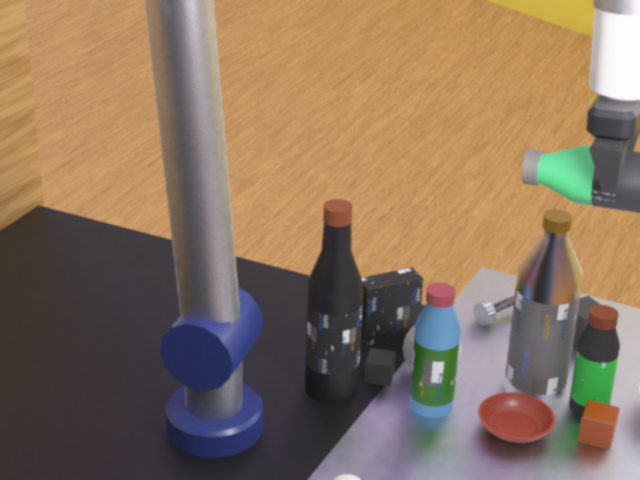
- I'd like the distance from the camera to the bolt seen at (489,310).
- Roughly 1.45 m
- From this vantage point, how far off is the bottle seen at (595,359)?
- Roughly 1.27 m
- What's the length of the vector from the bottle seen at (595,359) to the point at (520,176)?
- Roughly 2.78 m
